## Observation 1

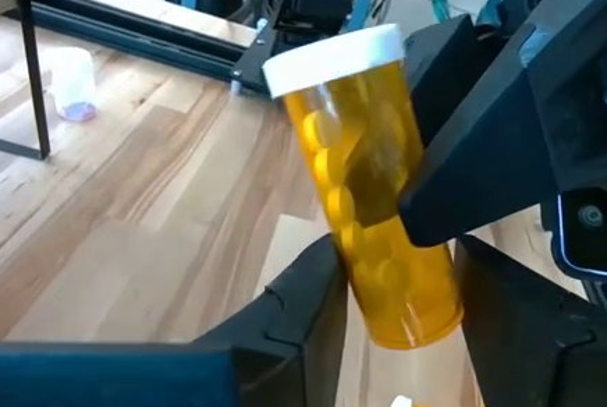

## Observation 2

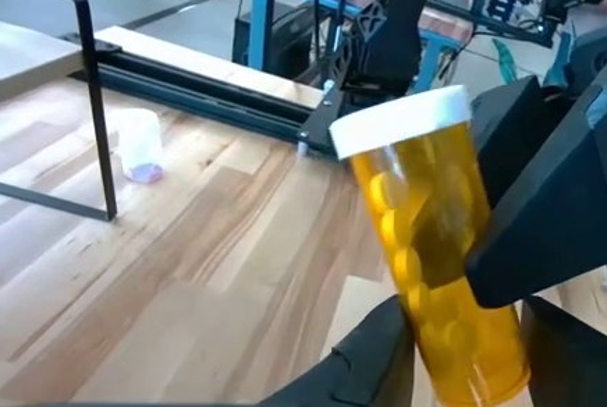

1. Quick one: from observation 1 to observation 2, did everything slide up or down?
Down
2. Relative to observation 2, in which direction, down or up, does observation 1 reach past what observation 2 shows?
Down
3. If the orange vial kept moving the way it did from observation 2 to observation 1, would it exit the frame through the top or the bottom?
The top
